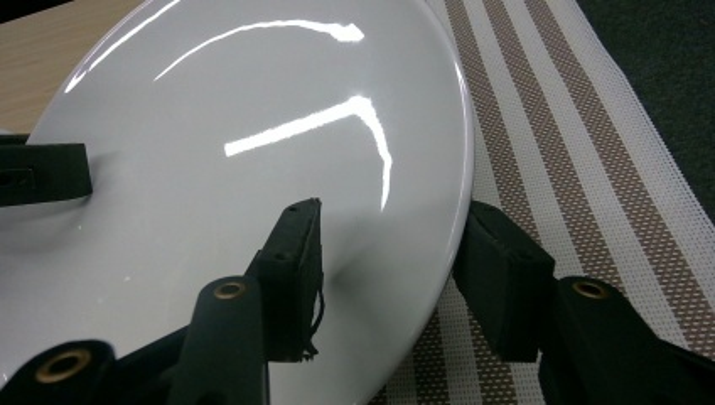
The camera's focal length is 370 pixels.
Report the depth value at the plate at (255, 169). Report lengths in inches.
roughly 5 in
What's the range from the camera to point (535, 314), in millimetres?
roughly 70 mm
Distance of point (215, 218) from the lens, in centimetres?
roughly 14 cm
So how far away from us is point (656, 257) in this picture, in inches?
roughly 5 in
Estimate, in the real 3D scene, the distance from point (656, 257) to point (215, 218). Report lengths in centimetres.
roughly 17 cm
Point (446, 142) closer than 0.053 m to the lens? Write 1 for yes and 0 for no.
0
